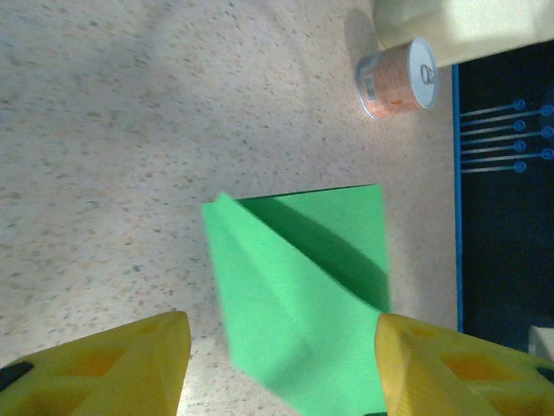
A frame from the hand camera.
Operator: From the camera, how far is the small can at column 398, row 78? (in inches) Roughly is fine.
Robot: Approximately 14 in.
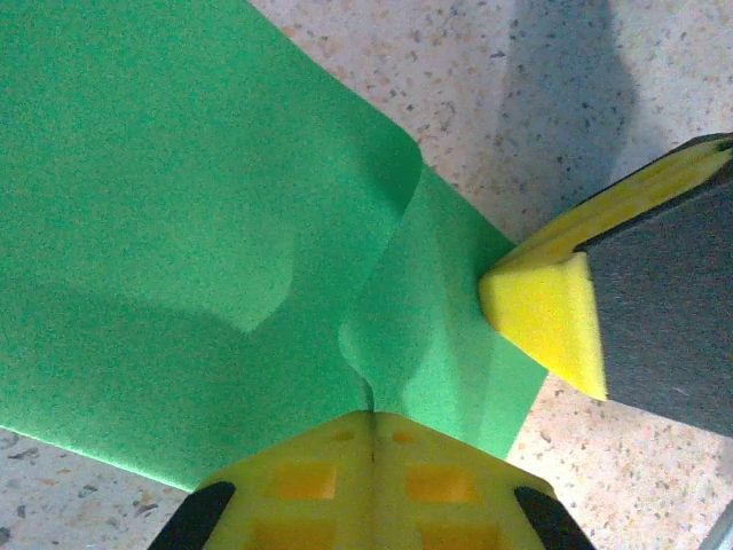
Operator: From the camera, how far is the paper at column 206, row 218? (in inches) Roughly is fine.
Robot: Approximately 4 in.
